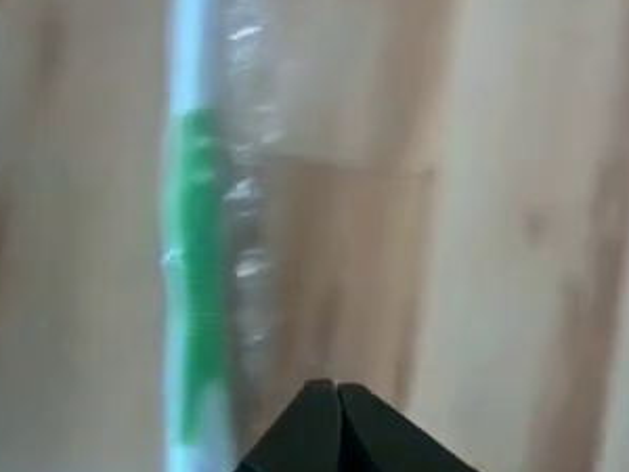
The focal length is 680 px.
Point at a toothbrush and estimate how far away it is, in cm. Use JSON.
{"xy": [198, 403], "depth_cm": 13.1}
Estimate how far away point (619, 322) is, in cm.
14.4
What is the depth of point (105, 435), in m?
0.130
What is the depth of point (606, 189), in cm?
14.1
